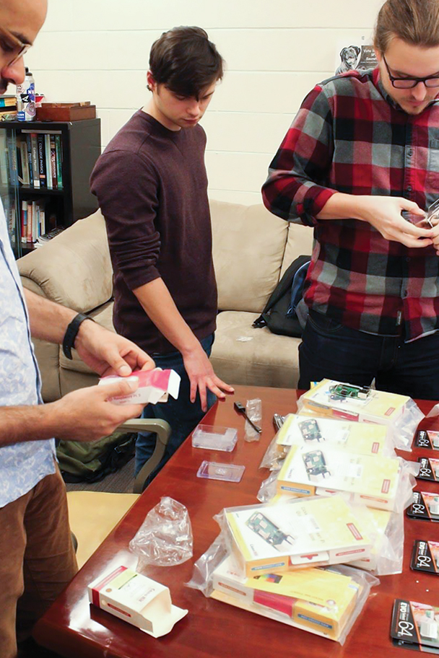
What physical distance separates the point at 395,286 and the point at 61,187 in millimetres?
2597

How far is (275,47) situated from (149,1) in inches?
30.1

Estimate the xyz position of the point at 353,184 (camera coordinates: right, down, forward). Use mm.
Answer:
(336, -364, 1702)

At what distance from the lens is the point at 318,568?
1.15 meters

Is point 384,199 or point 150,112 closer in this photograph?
point 384,199

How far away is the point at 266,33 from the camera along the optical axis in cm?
353

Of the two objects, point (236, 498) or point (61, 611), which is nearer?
point (61, 611)

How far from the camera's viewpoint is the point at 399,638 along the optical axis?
1054 millimetres

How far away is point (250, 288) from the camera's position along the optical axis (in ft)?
11.5

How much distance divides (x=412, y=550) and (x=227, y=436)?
1.71 feet

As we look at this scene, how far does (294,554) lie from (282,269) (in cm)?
251

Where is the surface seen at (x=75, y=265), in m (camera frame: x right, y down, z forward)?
(-0.71, -0.31, 3.32)

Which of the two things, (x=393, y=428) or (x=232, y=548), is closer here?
(x=232, y=548)

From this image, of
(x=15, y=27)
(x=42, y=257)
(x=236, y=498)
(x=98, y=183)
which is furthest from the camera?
(x=42, y=257)

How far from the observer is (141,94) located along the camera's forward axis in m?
3.86

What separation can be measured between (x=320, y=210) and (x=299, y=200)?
6 centimetres

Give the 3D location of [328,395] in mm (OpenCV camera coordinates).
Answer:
(263, 161, 1643)

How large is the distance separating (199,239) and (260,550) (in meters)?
1.09

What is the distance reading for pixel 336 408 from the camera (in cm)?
159

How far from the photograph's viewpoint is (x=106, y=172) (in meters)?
1.79

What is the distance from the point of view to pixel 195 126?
6.56 feet

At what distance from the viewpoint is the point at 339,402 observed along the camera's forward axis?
5.29ft

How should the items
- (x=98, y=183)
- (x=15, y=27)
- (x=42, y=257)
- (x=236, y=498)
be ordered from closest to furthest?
1. (x=15, y=27)
2. (x=236, y=498)
3. (x=98, y=183)
4. (x=42, y=257)
